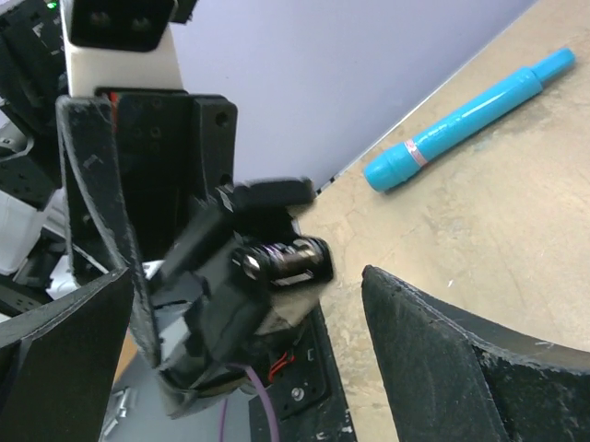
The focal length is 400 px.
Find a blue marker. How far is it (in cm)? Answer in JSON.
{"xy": [468, 114], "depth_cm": 43.8}
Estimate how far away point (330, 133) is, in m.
0.653
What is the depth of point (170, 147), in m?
0.213
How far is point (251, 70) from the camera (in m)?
0.593
